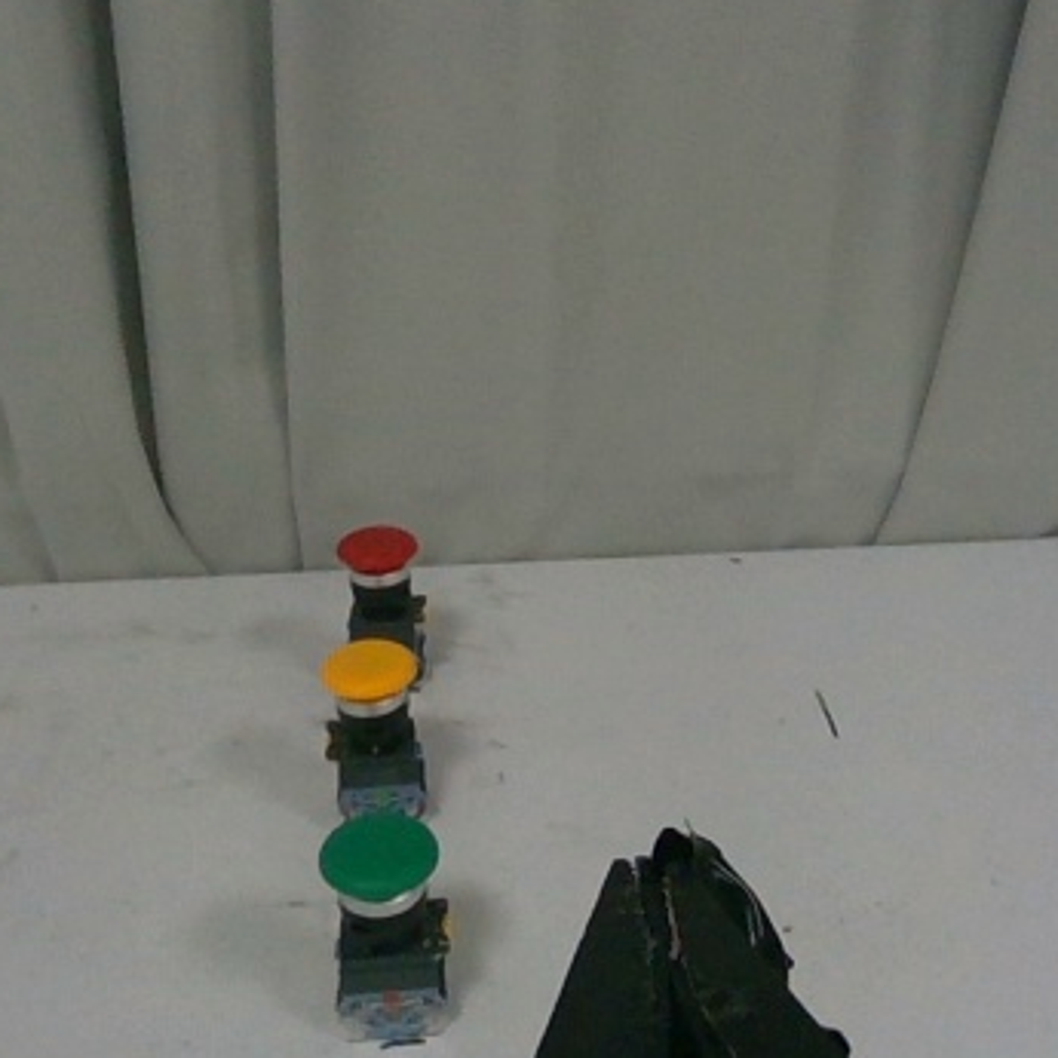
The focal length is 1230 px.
Which way, right or left, should you tell someone standing behind the camera and facing the same way to turn so the yellow button seen at column 366, row 670 is straight ahead? left
Which is nearer to bumping into the bottom border of the picture: the green button seen at column 381, row 857 or the yellow button seen at column 366, row 670? the green button
Would pulling the yellow button seen at column 366, row 670 to the left bring it closer to the centre of the photo? no
If the green button seen at column 381, row 857 were moved to exactly where the red-capped button seen at column 372, row 550 is, would it look smaller in the photo? yes
Subtracting the camera distance of the green button seen at column 381, row 857 from that of the red-capped button seen at column 372, row 550, is the result positive or negative? positive
